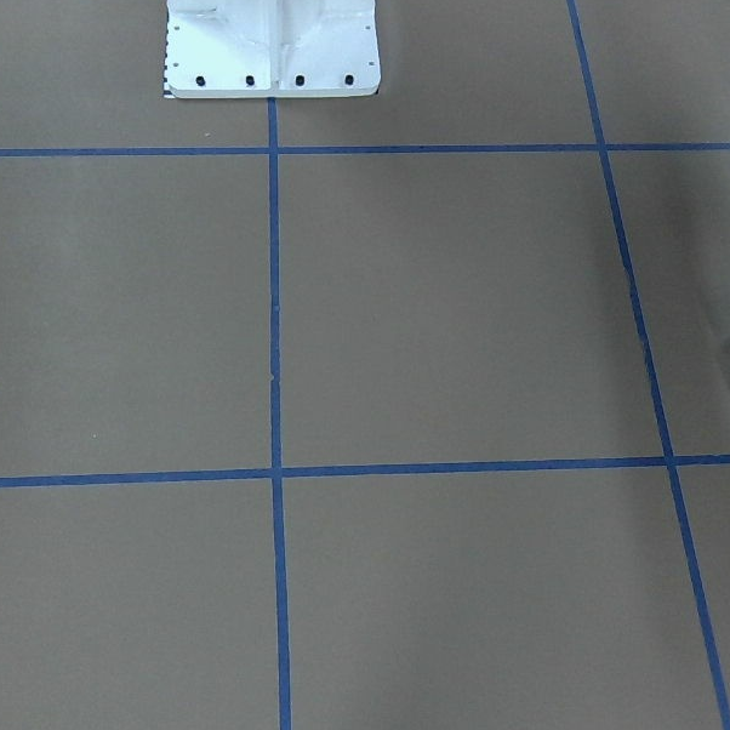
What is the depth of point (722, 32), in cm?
111.7
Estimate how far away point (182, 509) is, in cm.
81.4
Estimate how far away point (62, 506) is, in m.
0.811
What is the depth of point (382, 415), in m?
0.867
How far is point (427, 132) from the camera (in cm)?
101.8
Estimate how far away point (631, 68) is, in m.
1.078
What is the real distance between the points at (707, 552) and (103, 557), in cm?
58.3
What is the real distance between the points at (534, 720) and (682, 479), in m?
0.286
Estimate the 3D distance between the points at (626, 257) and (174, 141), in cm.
54.9
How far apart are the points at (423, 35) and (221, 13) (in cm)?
25.9
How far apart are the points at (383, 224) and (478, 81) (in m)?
0.255
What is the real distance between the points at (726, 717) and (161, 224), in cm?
75.4
